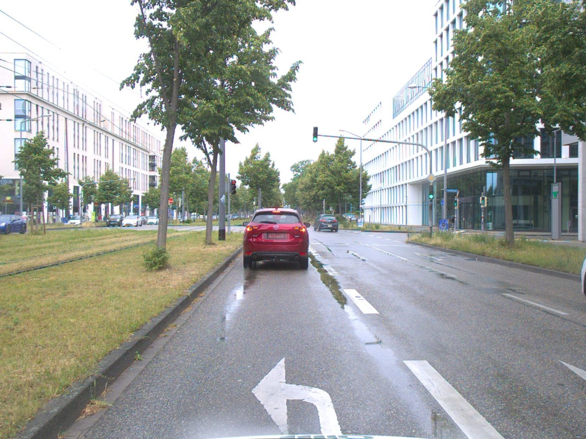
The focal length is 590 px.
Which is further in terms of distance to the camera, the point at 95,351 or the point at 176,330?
the point at 176,330

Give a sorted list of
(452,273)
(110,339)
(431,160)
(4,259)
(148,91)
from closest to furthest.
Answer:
(110,339) < (148,91) < (452,273) < (4,259) < (431,160)

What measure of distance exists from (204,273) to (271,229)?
10.4 feet

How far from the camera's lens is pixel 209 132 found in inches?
870

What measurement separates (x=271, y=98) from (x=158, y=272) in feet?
40.5

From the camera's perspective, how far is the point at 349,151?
7868cm

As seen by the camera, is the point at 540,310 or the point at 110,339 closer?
the point at 110,339

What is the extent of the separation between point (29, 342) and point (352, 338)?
12.1 ft

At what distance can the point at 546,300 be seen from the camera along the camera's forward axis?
10.8 meters

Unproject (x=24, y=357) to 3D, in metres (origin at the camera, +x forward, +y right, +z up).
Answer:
(5.47, -2.48, -1.22)

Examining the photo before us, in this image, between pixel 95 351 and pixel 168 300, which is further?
pixel 168 300

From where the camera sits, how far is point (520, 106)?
22272mm

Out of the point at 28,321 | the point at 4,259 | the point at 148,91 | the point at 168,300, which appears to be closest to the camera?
the point at 28,321

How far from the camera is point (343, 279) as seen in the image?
1403 cm

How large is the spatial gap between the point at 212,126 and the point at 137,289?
13171 millimetres

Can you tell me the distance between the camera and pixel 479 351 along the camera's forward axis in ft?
22.0

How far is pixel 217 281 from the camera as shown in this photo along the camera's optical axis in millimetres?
13173

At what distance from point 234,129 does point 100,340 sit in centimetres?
2098

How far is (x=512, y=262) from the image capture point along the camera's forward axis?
19.3m

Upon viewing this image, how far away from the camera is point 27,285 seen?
11.3 metres

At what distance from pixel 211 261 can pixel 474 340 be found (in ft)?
32.4

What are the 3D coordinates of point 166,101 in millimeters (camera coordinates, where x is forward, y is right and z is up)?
(14059, -3023, 2667)

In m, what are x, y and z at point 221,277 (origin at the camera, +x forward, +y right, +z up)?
(13.98, -1.68, -1.32)
